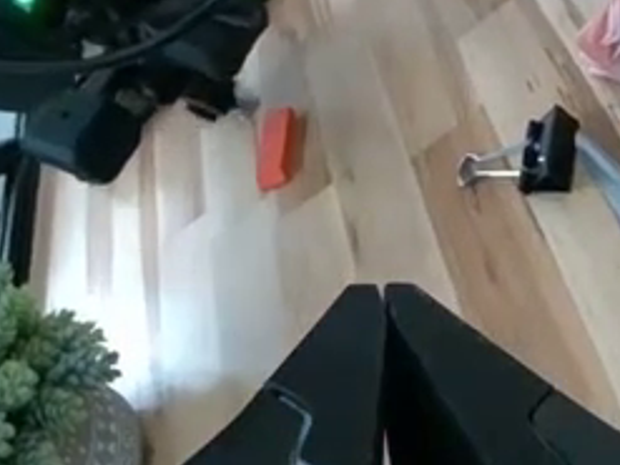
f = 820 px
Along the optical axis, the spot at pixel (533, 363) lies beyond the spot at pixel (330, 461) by 24 cm.
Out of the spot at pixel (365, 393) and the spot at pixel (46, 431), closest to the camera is the spot at pixel (365, 393).
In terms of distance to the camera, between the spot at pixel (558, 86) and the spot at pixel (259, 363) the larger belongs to the spot at pixel (259, 363).
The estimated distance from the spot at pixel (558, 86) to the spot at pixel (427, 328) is 28 cm.
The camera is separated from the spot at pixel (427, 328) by 9 cm.
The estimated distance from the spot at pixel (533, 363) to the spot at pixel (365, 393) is 24 cm.
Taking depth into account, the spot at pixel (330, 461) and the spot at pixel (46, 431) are 32 cm apart.
